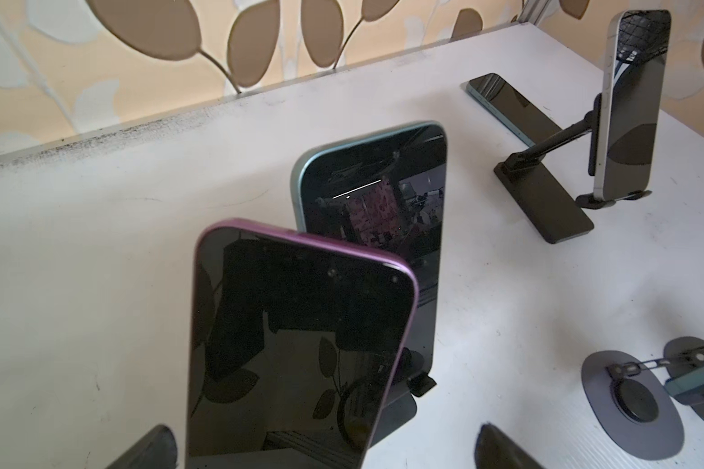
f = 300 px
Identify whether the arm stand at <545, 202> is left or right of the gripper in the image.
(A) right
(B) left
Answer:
(A) right
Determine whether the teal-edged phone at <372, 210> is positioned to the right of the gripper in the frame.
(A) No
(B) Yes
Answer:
(B) Yes
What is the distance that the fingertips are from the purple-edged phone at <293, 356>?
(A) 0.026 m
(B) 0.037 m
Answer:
(A) 0.026 m
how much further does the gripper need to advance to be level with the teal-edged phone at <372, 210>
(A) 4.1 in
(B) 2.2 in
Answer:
(B) 2.2 in
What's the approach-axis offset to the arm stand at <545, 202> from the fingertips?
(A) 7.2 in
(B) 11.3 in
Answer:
(B) 11.3 in
